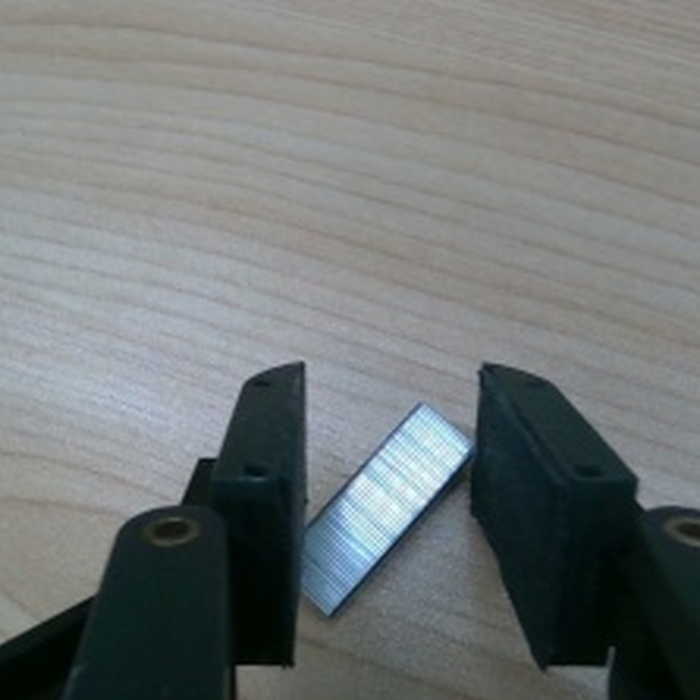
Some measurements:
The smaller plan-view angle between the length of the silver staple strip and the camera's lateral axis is 47 deg.
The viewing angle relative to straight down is 25 deg.
